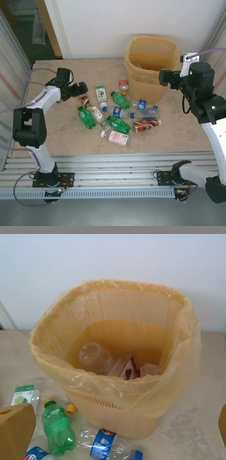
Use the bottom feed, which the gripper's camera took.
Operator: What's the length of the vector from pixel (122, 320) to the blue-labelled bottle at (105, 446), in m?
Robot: 0.297 metres
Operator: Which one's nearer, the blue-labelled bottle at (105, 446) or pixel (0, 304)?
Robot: The blue-labelled bottle at (105, 446)
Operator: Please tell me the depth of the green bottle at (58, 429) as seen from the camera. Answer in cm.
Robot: 44.8 centimetres
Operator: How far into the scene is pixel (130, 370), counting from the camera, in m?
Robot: 0.503 metres
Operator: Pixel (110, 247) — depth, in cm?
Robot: 53.4 centimetres
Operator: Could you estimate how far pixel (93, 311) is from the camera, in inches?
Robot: 17.4 inches
